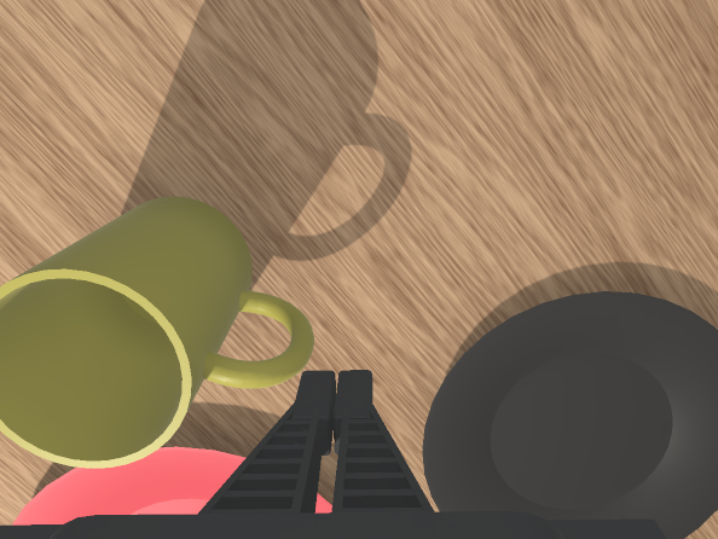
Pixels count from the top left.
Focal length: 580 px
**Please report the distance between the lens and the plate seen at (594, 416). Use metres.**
Maybe 0.314 meters.

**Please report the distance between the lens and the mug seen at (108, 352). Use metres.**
Maybe 0.257 meters.

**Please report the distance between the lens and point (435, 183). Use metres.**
Maybe 0.277 meters.

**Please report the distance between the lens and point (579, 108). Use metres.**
Maybe 0.266 meters.

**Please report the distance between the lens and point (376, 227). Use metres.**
Maybe 0.284 meters.

